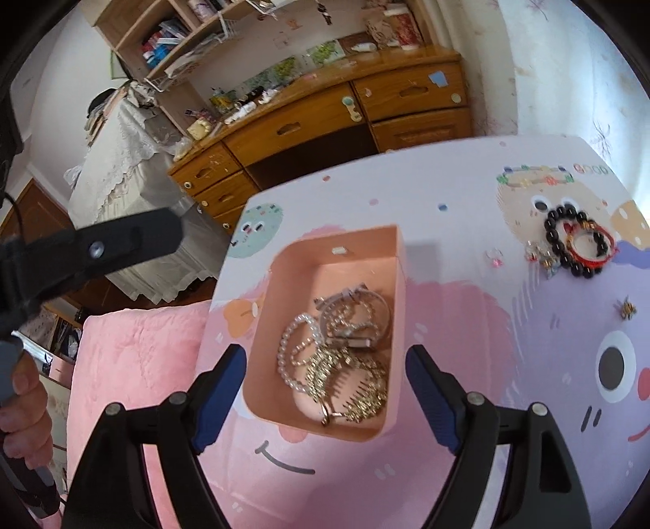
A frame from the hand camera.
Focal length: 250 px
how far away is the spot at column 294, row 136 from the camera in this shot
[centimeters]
72.4 cm
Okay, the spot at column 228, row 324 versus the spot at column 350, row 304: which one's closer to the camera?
the spot at column 350, row 304
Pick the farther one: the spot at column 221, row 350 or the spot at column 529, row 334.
the spot at column 221, row 350
